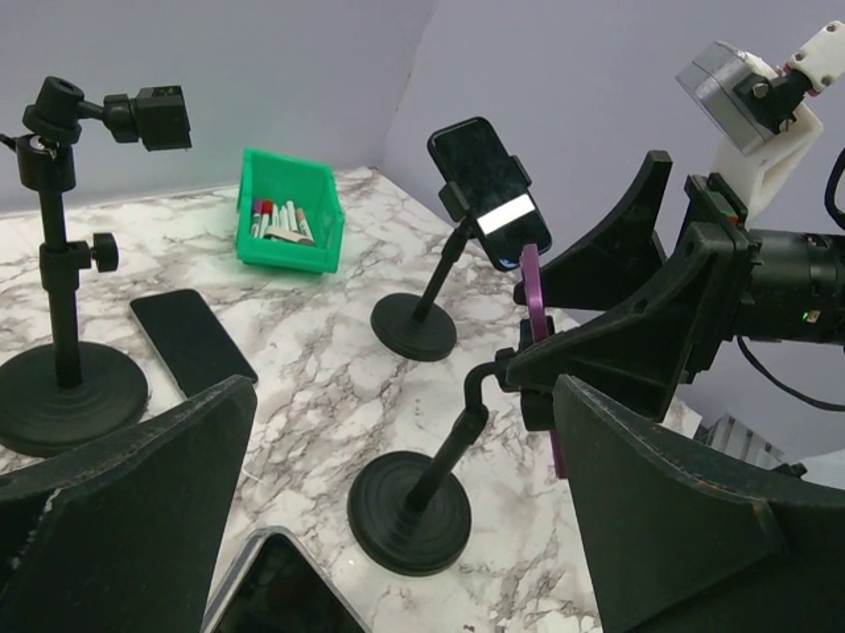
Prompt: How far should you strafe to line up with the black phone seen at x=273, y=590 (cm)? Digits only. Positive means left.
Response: +6.1

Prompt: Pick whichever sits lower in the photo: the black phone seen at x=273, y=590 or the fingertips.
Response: the black phone seen at x=273, y=590

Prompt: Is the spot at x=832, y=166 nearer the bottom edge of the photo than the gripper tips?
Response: no

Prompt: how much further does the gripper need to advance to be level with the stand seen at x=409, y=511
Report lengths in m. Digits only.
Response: 0.081

